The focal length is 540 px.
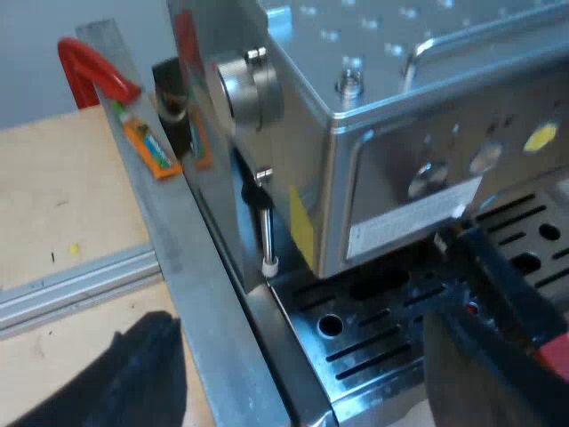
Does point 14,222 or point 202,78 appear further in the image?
point 14,222

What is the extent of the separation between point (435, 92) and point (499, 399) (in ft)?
0.455

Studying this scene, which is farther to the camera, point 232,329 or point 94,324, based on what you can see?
point 94,324

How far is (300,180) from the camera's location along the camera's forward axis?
0.234 metres

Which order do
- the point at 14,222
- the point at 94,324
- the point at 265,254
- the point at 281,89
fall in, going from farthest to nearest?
the point at 14,222 → the point at 94,324 → the point at 265,254 → the point at 281,89

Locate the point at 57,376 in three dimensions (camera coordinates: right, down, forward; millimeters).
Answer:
(-201, 128, 466)

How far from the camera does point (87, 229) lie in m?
0.563

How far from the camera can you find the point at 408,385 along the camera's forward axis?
406 millimetres

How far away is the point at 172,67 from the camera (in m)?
0.577

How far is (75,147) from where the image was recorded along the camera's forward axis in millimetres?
637

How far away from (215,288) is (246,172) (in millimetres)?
145

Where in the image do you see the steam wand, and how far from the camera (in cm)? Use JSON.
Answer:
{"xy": [265, 222], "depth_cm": 38.2}

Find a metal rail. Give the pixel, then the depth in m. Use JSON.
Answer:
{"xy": [178, 258], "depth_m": 0.480}

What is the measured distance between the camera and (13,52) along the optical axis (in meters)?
0.801

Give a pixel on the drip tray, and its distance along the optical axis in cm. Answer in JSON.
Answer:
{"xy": [382, 342], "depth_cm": 42.4}

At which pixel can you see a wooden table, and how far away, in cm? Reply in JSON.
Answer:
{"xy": [62, 205], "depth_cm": 58.3}

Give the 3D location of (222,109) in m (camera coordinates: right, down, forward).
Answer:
(-0.033, -0.056, 0.260)

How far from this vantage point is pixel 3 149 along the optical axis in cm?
63.5

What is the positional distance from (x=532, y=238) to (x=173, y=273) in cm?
31.8

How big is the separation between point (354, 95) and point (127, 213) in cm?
43.4

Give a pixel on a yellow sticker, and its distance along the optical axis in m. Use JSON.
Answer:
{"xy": [300, 222], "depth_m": 0.255}

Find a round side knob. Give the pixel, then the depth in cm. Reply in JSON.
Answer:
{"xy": [249, 89], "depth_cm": 24.5}

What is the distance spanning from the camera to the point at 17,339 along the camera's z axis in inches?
19.18
